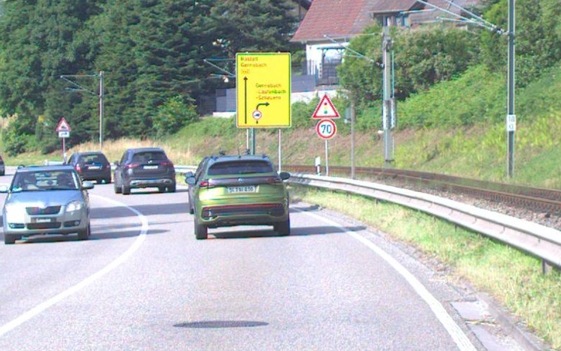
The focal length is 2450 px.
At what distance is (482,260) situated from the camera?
1112 inches

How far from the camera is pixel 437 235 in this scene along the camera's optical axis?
36.4m

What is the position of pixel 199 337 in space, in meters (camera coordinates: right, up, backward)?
(-0.65, -1.29, -19.66)

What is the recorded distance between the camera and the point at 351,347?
18792mm

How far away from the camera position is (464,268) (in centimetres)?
2988

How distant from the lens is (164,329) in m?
20.7

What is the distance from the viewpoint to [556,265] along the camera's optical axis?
82.0 ft

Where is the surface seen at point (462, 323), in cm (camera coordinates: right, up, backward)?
(155, -125, -2087)

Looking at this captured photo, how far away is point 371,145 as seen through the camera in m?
65.6

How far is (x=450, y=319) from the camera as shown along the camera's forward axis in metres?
21.3

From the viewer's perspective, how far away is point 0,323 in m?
21.7
